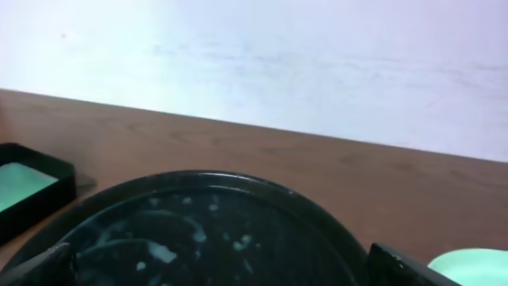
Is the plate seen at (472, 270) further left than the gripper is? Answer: No.
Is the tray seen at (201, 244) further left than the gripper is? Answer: Yes.
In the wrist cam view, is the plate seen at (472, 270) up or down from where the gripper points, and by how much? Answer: Down: 14.1 cm.
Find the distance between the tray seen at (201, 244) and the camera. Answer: 32.8 cm.
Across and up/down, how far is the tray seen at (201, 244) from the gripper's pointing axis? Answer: Left: 1.9 cm / down: 14.9 cm.
